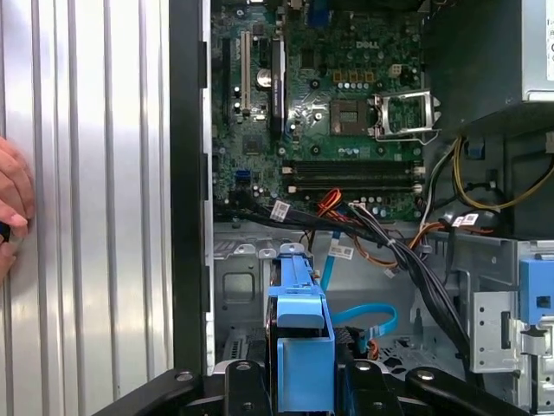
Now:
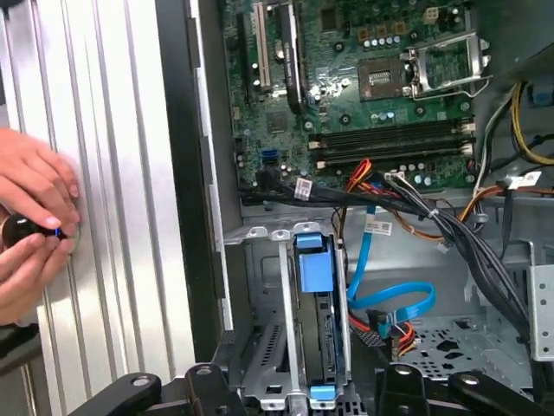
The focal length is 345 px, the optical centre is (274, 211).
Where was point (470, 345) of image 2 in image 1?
[412, 361]
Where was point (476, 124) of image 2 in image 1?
[425, 168]
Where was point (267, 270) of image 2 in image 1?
[229, 286]
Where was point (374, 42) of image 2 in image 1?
[346, 85]
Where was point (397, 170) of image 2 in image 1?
[359, 201]
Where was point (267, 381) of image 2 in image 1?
hidden
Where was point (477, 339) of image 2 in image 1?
[417, 356]
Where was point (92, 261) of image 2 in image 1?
[35, 267]
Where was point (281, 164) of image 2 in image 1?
[253, 184]
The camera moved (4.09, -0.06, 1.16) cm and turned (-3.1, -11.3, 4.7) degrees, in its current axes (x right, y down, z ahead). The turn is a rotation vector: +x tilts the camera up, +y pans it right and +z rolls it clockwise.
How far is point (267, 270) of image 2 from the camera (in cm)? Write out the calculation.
In image 1: (229, 286)
Lens distortion: small
Without the rotation = (229, 286) rotated by (3.1, 11.3, -4.7) degrees = (303, 267)
Parallax in x = 303 - 267 = 36 px
Pixels from centre = 303 - 274 = 29 px
Depth = (focal length * move right - pixels from centre * move ahead) / parallax = (345 * 4.09 - 29 * 1.16) / 36 = (1411.05 - 33.64) / 36 = 1377.41 / 36 = 38.3 cm
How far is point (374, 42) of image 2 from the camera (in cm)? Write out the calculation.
In image 1: (346, 85)
Lens distortion: small
Without the rotation = (346, 85) rotated by (3.1, 11.3, -4.7) degrees = (411, 46)
Parallax in x = 411 - 374 = 37 px
Pixels from centre = 411 - 274 = 137 px
Depth = (focal length * move right - pixels from centre * move ahead) / parallax = (345 * 4.09 - 137 * 1.16) / 37 = (1411.05 - 158.92) / 37 = 1252.13 / 37 = 33.8 cm
